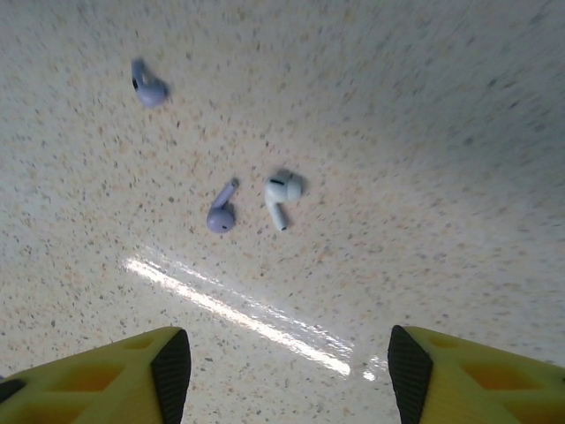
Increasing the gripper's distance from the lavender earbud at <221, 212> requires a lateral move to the right.
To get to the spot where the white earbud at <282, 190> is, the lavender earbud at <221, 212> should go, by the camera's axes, 3.8 cm right, 1.3 cm up and 1.3 cm back.
